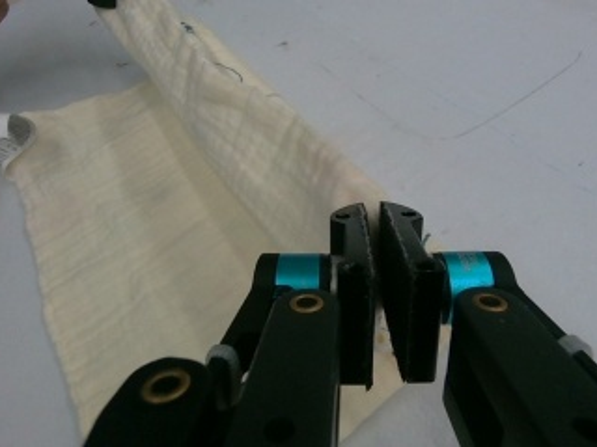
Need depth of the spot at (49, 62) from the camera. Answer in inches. 14.6
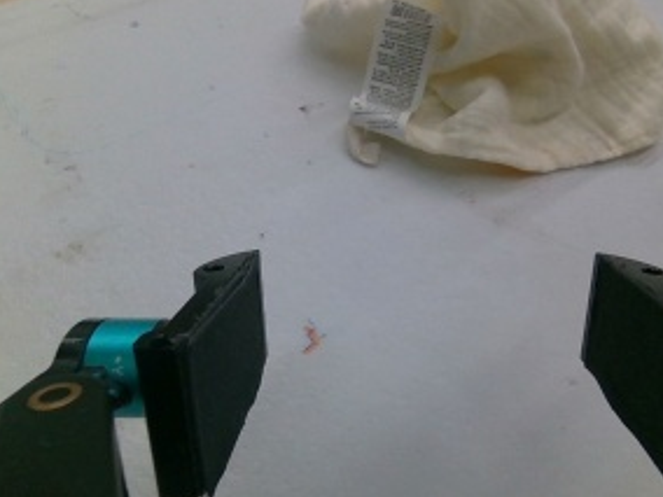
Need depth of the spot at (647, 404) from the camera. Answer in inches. 3.1
